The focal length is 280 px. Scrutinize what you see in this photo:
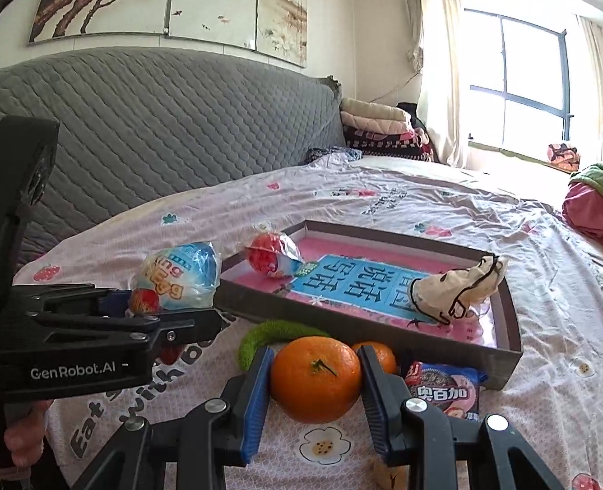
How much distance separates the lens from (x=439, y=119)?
223.0 cm

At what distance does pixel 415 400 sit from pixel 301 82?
5.598ft

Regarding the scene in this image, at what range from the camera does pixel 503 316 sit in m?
0.212

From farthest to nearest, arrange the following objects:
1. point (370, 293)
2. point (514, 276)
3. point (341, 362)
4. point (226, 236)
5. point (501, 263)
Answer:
point (226, 236), point (514, 276), point (370, 293), point (501, 263), point (341, 362)

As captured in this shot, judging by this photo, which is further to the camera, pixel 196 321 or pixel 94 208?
pixel 94 208

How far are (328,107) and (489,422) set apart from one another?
192.4 cm

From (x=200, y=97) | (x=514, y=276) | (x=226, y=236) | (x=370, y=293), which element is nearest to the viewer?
(x=370, y=293)

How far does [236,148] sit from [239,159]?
0.047 meters

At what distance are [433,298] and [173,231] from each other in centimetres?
47.2

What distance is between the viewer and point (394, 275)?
0.327m

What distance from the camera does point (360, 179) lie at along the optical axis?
879 mm

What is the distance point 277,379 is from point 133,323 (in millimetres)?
67

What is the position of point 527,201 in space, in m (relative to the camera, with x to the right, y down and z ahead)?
(0.767, -0.182, 0.713)

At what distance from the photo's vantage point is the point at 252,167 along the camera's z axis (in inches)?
44.71

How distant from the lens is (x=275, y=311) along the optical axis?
0.776ft

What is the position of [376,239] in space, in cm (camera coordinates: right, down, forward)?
(11.3, -0.9, 40.9)

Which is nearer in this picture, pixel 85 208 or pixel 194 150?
pixel 85 208

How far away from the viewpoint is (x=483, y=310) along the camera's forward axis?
0.241m

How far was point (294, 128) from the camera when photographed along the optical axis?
4.555 feet

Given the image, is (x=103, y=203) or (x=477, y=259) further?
(x=103, y=203)

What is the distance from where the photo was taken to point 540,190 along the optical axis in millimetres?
2010

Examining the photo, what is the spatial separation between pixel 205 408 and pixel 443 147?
2.781 meters

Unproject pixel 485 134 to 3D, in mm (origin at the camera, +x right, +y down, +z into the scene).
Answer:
(2195, -1446, 2649)
